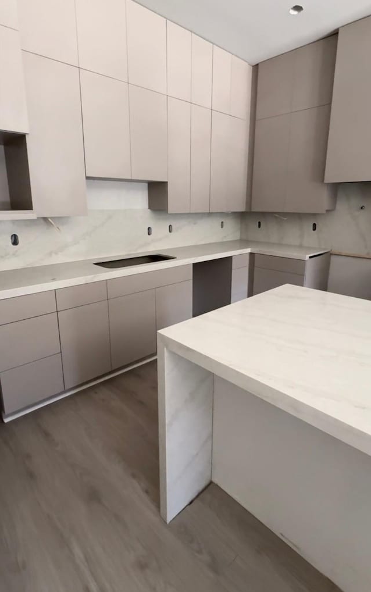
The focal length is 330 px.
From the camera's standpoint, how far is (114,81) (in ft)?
7.56

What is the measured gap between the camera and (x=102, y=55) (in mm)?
2202

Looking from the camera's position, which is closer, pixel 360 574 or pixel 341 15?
pixel 360 574

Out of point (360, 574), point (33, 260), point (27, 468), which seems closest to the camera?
point (360, 574)

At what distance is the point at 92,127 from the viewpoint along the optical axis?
7.35 ft

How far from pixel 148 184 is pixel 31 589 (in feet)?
9.25

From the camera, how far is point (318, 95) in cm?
297

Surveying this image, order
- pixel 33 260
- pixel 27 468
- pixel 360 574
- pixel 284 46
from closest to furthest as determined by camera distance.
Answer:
pixel 360 574 → pixel 27 468 → pixel 33 260 → pixel 284 46

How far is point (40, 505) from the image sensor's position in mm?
1447

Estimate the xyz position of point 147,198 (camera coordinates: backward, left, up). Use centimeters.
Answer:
(-309, 36, 93)

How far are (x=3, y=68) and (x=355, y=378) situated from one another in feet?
7.21

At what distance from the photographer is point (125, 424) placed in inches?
77.7

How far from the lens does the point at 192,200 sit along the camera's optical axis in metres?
3.09

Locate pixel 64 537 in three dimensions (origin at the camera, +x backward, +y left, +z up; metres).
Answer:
(-1.31, 0.49, -0.97)

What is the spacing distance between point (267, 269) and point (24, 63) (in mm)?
2530

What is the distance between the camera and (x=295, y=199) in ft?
10.8

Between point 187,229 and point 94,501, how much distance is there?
267cm

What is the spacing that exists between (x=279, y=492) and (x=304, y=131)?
3087mm

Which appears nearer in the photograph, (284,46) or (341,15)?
(341,15)

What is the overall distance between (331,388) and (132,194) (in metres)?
2.57

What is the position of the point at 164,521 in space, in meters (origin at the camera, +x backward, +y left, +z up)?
(-1.37, 0.09, -0.95)

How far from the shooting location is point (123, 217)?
291cm

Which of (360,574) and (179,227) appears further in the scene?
(179,227)
